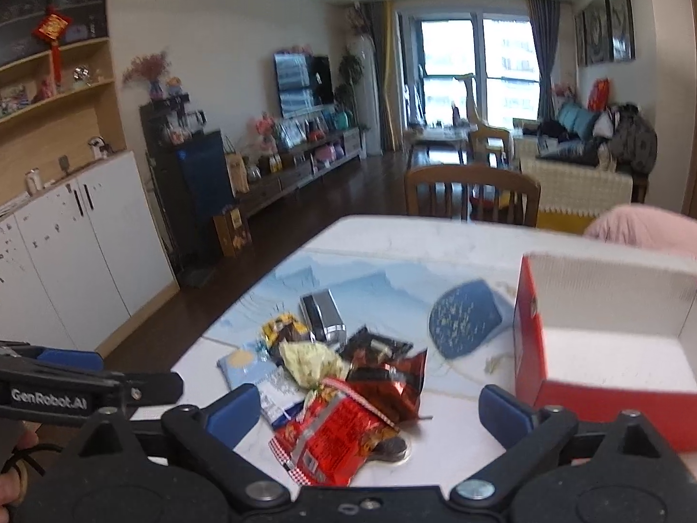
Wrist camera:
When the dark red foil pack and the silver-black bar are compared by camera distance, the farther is the silver-black bar.
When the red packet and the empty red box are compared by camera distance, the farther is the empty red box.
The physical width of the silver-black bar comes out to 4.4 cm.
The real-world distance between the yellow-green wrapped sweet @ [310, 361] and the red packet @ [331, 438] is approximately 9.2 cm.
